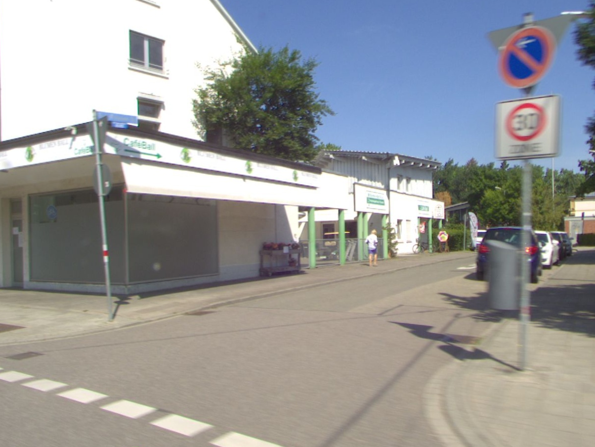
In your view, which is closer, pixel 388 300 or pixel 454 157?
pixel 454 157

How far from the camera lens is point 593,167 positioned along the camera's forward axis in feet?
25.6

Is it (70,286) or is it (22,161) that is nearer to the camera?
(22,161)

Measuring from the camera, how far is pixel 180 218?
14.7 m

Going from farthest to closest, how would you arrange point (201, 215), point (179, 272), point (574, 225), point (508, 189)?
point (508, 189) > point (574, 225) > point (201, 215) > point (179, 272)

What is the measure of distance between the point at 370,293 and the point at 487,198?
51185 millimetres

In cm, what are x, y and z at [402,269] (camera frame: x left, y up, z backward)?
(-443, -185, -2028)

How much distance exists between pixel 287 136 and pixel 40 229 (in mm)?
11274

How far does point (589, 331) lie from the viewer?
6.39 meters

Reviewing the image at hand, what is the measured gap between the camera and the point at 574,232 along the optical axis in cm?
5011

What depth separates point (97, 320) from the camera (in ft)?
30.3

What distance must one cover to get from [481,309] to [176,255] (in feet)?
29.1

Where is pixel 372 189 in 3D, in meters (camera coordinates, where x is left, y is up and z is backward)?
(-4.81, 2.08, -31.00)

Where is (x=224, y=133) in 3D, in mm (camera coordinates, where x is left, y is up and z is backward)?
(3063, 3602, -20543)

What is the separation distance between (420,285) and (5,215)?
13.3m

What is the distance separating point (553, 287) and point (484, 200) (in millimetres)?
50123

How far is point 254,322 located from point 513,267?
29.2 ft

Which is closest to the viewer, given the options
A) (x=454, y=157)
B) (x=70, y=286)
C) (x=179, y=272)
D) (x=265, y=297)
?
(x=454, y=157)

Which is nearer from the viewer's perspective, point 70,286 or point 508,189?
point 70,286

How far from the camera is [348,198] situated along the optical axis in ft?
91.8

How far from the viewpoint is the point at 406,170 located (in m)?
36.4

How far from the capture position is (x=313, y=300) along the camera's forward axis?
11.1 metres

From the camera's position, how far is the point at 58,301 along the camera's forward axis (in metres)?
11.7
